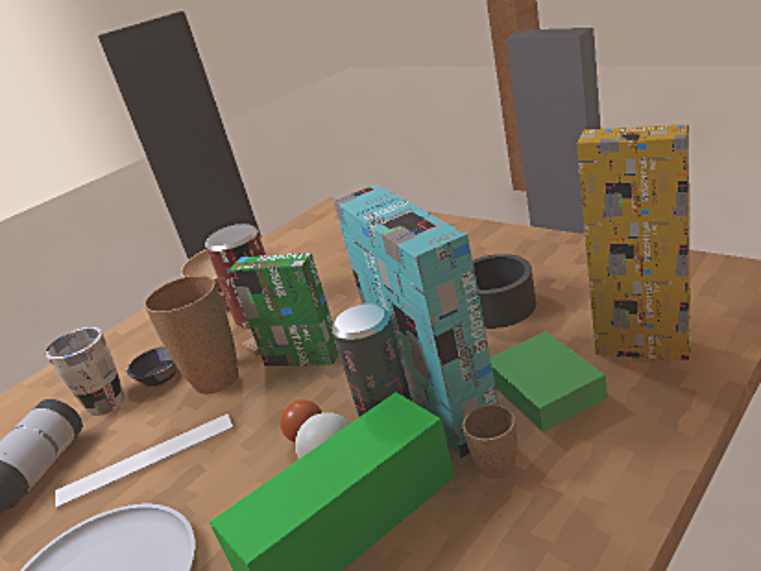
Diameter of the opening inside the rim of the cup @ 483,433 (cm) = 4.1 cm
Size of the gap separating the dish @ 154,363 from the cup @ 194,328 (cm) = 2.1 cm
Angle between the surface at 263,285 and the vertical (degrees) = 0°
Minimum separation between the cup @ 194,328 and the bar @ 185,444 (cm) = 5.3 cm
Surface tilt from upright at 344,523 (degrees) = 0°
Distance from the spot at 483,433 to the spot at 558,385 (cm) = 8.8 cm
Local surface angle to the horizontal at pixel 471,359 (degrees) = 90°
